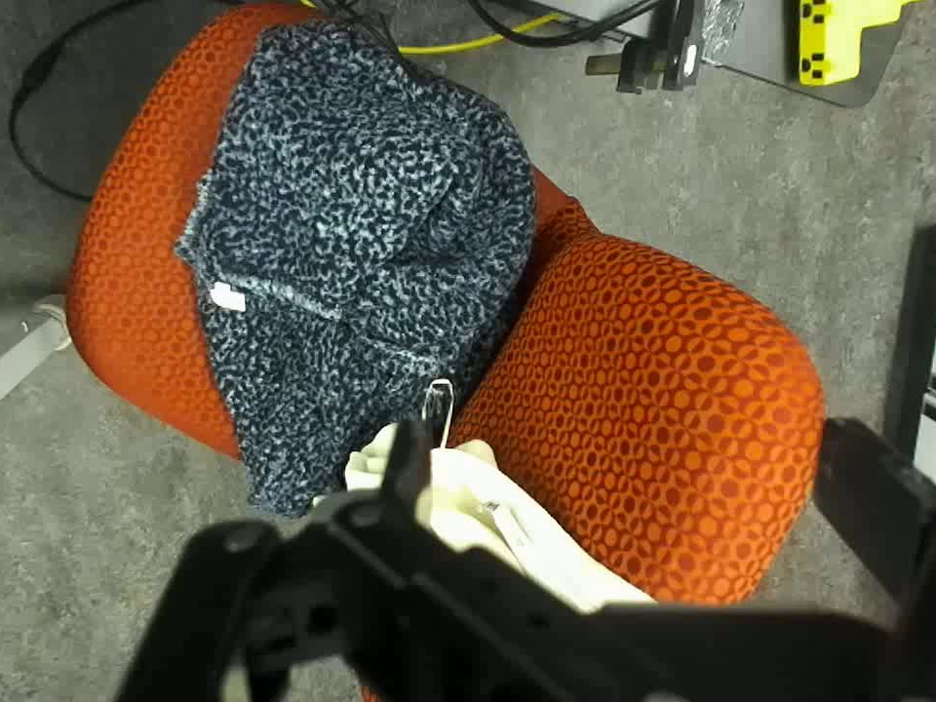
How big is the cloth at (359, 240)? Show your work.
Actual size ~ 51.3 cm
Edges: (260, 505), (423, 73)
Size in pixels = sqrt((423 - 260)**2 + (505 - 73)**2) = 462 px
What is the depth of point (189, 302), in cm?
82.6
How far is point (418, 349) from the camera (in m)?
0.74
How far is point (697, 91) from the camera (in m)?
1.32
